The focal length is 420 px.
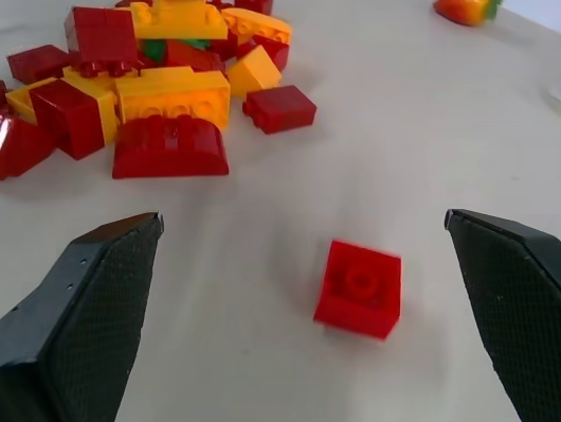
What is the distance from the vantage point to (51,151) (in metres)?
0.23

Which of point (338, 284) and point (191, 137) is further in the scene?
point (191, 137)

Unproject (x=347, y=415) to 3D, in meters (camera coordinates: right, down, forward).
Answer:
(0.025, 0.075, 0.156)

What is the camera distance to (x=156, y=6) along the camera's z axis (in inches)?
10.67

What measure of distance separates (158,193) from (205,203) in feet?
0.08

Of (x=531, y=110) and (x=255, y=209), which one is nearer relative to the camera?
(x=255, y=209)

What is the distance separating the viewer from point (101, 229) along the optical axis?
0.09 metres

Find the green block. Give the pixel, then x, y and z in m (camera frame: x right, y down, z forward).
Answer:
(155, 50), at (-0.086, -0.110, 0.282)

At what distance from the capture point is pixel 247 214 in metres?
0.22

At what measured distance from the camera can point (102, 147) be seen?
0.23 metres

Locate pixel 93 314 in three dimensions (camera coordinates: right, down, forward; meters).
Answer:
(-0.030, 0.016, 0.067)

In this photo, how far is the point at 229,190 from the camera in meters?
0.23

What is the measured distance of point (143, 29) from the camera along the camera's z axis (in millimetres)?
268

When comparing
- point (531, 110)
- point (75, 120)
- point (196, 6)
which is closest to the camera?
point (75, 120)

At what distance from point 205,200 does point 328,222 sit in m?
0.07

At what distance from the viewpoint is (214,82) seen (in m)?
0.25

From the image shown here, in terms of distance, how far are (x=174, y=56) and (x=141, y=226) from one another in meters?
0.20

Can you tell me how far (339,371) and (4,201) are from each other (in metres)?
0.17
